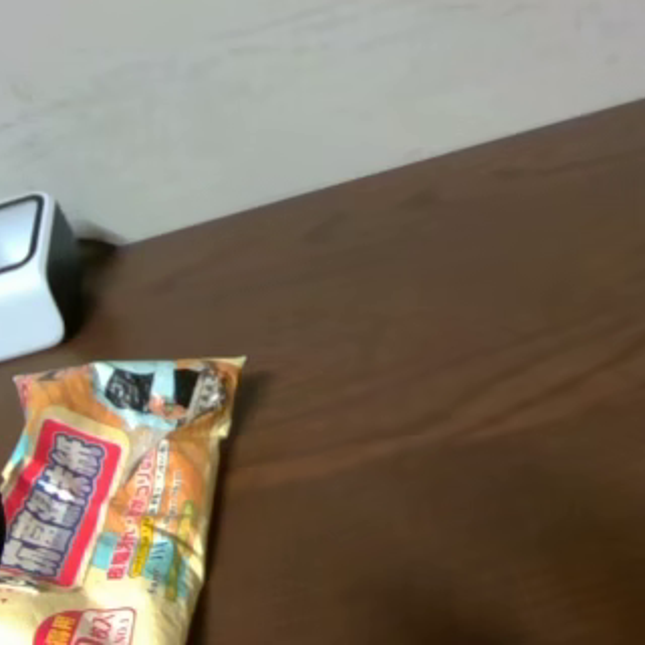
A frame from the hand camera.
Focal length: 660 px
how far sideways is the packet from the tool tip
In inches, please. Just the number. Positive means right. -3.9
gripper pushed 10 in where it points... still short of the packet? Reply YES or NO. NO
